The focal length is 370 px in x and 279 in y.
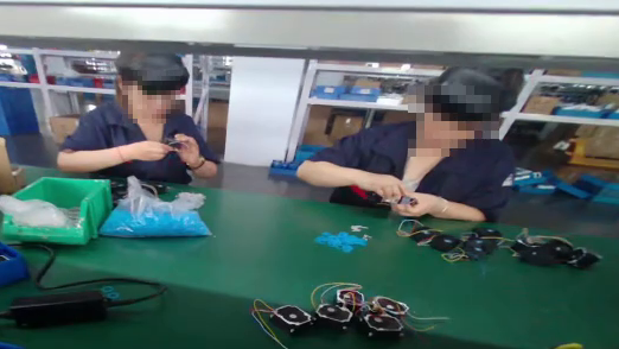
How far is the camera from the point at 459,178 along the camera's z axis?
1.13m

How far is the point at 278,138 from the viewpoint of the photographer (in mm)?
4260

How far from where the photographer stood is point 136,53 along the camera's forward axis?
103.2cm

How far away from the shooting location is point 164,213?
0.75 metres

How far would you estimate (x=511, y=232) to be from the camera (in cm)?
102.3

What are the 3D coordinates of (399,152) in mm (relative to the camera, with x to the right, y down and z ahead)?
(228, -58, 1165)

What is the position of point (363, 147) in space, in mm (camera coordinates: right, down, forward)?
(138, -83, 1196)

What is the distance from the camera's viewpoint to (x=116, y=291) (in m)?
0.50

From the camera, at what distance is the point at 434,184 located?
114.6 centimetres

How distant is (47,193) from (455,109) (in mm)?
940

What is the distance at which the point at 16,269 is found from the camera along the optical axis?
488mm

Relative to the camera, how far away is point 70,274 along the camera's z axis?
0.54 m

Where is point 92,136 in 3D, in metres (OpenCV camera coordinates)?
(-0.660, -0.167, 1.132)
